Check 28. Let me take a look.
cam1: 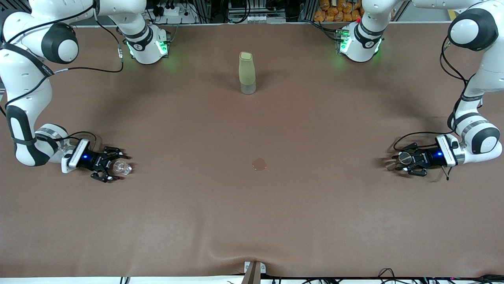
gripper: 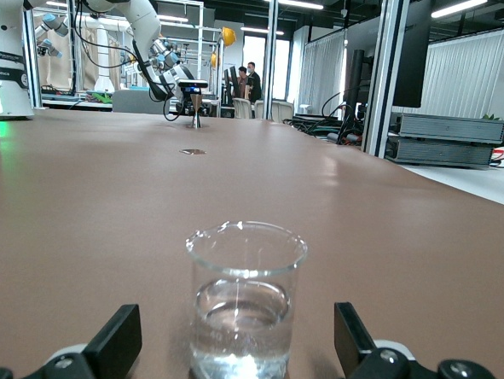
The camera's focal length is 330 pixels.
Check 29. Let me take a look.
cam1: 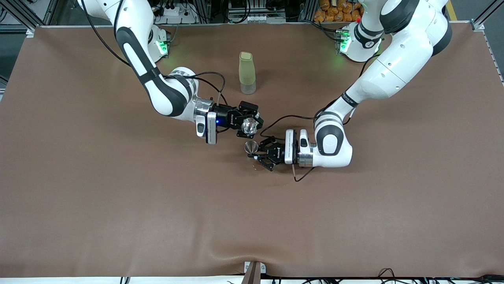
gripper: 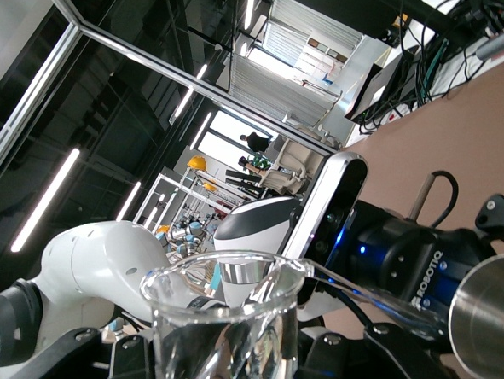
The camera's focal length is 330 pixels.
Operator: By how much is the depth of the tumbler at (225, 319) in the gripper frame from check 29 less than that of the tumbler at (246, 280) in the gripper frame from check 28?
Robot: 0.108 m
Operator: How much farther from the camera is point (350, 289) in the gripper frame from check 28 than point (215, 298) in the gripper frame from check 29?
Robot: 0.078 m
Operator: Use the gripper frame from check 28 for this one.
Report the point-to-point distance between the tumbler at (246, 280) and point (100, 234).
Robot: approximately 0.144 m
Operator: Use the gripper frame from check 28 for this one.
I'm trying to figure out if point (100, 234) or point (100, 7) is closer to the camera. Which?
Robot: point (100, 234)
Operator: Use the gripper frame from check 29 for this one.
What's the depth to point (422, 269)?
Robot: approximately 0.187 m
